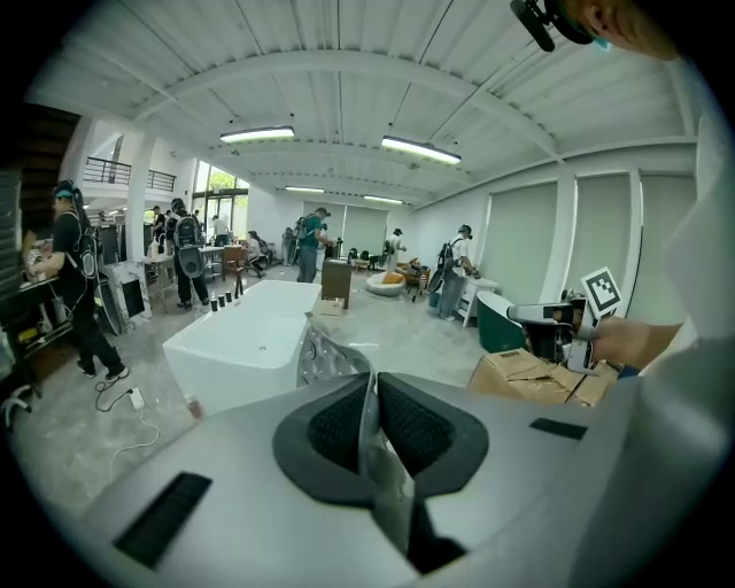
<question>Compared with the bathtub at (248, 340), is pixel (331, 293) farther from the camera? Yes or no?</question>
<answer>Yes</answer>
<question>which is deeper pixel (272, 208) or pixel (304, 306)</question>
<answer>pixel (272, 208)</answer>
<question>How far apart are pixel (473, 154) and pixel (331, 293) in real space, point to point in centimetres? Leave out the unit.</question>
<answer>334</answer>
<question>At what distance from the camera does pixel (473, 154) appear in centimetres? Leave out the unit.</question>
<answer>218</answer>
<question>How far off is pixel (325, 172) from whoever took this picture in centimetres? Leave out the unit.</question>
<answer>401</answer>
<question>depth check: pixel (289, 310) beyond pixel (393, 302)? Yes or no?</question>
<answer>No</answer>
<question>Let me check the distance from pixel (289, 310) to the bathtub at (248, 340). Give it in centimetres. Leave out the unit.</question>
<answer>45</answer>
<question>Any idea how far pixel (272, 208) is from pixel (393, 302) in centimetres? Leave out the unit.</question>
<answer>460</answer>
